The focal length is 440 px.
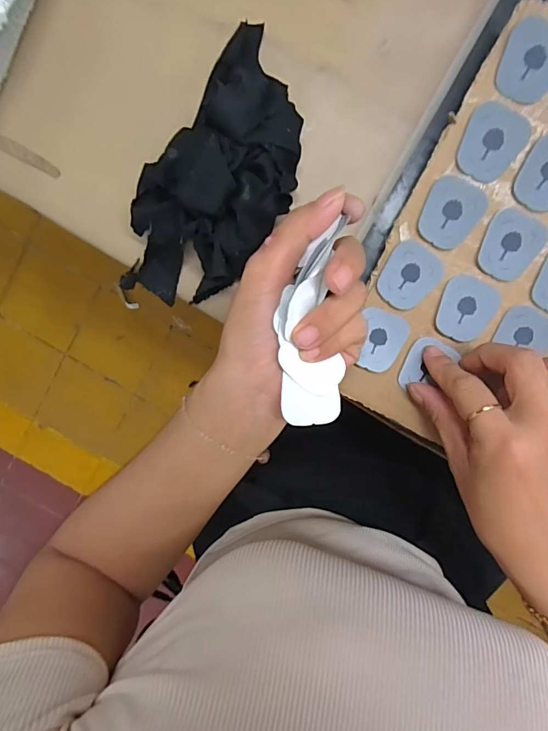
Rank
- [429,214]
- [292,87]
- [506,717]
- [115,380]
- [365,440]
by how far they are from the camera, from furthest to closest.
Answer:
[115,380], [365,440], [292,87], [429,214], [506,717]

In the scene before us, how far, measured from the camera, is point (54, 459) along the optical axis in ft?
3.869

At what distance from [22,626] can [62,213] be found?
0.869ft

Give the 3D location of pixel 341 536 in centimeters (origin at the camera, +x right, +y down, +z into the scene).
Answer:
(5.2, 13.1, 33.5)

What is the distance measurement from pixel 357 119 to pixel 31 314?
3.500 feet

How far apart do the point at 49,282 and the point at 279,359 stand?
1.102 metres

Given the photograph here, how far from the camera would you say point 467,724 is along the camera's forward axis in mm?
182

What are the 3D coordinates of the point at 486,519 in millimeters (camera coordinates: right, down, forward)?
(119, 86, 241)

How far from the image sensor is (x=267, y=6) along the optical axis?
0.292 metres

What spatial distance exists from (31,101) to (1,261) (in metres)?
0.939

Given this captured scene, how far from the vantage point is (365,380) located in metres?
0.297

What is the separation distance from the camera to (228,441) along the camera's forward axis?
253 millimetres

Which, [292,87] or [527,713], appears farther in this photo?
[292,87]

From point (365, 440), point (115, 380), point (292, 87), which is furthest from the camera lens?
point (115, 380)

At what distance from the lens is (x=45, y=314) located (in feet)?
3.751

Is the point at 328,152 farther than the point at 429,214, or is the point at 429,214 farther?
the point at 328,152

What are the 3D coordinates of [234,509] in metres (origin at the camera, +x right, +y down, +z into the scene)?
(-0.036, 0.133, 0.406)

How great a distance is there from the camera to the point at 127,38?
0.989ft

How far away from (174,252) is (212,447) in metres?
0.141

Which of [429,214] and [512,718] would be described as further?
[429,214]

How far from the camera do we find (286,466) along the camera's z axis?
0.402 meters

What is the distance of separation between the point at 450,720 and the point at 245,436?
0.158 meters

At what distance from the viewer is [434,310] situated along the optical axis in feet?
0.910
